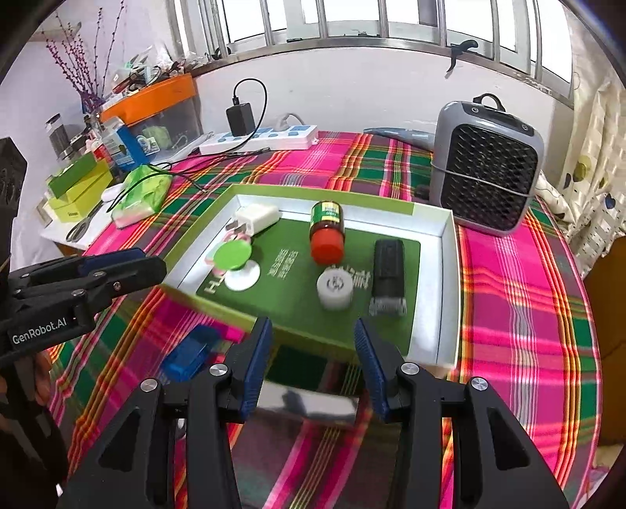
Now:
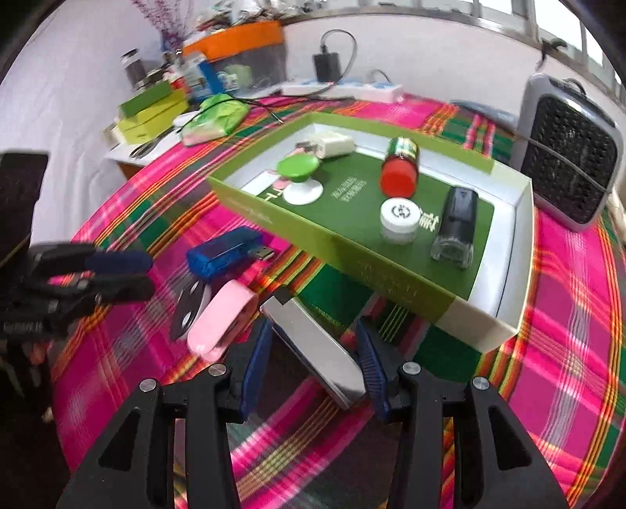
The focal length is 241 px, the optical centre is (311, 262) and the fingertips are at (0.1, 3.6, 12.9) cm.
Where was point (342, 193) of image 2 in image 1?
[278, 269]
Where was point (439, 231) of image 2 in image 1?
[372, 290]
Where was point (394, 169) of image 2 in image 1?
[322, 240]
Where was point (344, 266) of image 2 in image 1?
[297, 346]
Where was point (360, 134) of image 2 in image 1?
[284, 200]
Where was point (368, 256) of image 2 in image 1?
[316, 341]
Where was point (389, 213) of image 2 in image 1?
[325, 288]
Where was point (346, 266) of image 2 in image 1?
[299, 346]
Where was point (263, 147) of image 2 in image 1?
[196, 234]
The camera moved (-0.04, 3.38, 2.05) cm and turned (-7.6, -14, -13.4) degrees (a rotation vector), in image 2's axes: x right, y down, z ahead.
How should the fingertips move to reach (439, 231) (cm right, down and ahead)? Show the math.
Match in image 1: (372, 290)
Lens distortion: too large to triangulate
Estimated depth ≈ 13.3 cm
Right of the camera ≈ 7.9 cm
Down from the camera ≈ -1.9 cm
From the fingertips = (right, down, depth) - fingertips = (7.9, -1.9, 13.3) - (0.1, 3.6, 12.9) = (7.8, -5.5, 0.4) cm
If I closed now, would that point be between the fingertips? no
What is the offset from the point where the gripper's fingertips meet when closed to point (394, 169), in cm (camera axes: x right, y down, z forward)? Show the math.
Match in image 1: (322, 240)
Lens distortion: too large to triangulate
Estimated depth ≈ 15.8 cm
Right of the camera ≈ 6.0 cm
Down from the camera ≈ -6.8 cm
From the fingertips = (right, down, depth) - fingertips = (6.0, -6.8, 15.8) - (0.1, 3.6, 12.9) = (5.9, -10.4, 2.9) cm
If I closed now, would that point be between the fingertips? no
